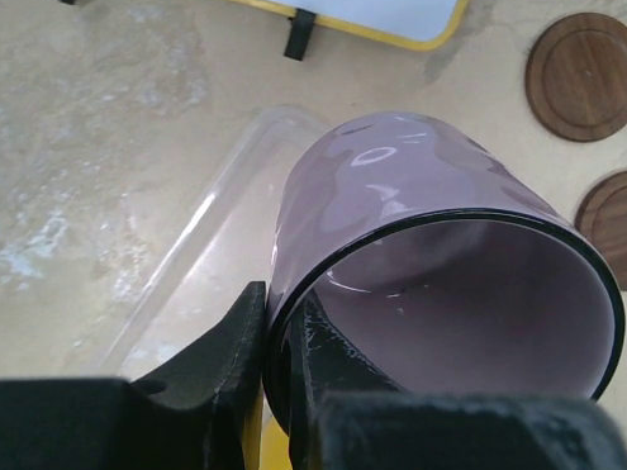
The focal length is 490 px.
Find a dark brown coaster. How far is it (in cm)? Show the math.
Position in the image: (585, 71)
Opposite edges: (586, 13), (586, 141)
Size in the image = 141 - 13 = 128 px
True size ≈ 8.9 cm
Depth = focal length × true size / size in the image = 490 × 8.9 / 128 = 34.1 cm
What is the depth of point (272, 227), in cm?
34.2
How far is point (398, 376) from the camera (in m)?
0.155
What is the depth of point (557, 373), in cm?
13.4
